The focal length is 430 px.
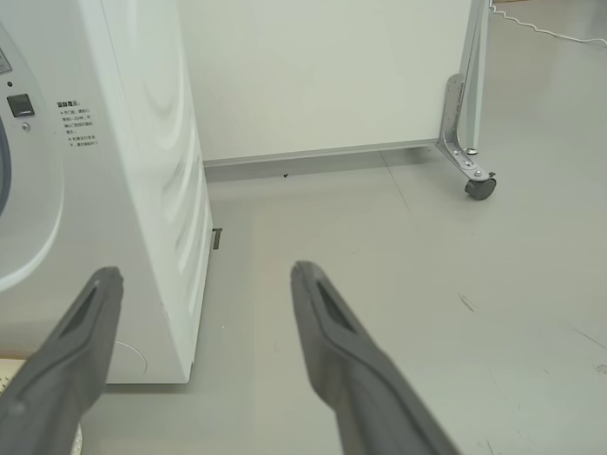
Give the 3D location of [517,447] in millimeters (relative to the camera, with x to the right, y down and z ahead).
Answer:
(262, 275, 602)

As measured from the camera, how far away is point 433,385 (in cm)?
67.2

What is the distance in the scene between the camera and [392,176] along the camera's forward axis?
1.160 m

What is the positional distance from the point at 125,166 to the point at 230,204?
67.0cm

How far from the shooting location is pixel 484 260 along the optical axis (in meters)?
0.897

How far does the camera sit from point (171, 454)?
0.568 meters

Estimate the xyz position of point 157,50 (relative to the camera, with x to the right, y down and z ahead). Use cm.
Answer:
(-19.1, -23.6, 54.2)

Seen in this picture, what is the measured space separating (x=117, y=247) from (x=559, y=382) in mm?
630

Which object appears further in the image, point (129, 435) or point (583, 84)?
point (583, 84)

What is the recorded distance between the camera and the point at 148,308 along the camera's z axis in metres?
0.523

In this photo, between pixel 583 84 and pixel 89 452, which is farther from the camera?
pixel 583 84

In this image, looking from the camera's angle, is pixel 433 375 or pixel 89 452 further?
pixel 433 375

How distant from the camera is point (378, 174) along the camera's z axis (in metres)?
1.170

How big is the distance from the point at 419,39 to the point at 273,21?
0.330 meters

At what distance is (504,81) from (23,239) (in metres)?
1.668

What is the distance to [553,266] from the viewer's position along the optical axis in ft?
2.888

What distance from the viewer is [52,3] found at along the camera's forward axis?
1.013 feet

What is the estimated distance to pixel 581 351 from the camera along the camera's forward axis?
72.5 centimetres

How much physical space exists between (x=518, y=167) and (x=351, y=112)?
0.431m

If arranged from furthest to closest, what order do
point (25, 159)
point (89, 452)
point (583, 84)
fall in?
point (583, 84) → point (89, 452) → point (25, 159)

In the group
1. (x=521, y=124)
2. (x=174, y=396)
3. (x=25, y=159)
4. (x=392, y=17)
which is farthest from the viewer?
(x=521, y=124)

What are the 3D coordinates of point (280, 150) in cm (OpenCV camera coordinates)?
(-6.2, -19.7, 111.6)

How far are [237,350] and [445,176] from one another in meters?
0.708
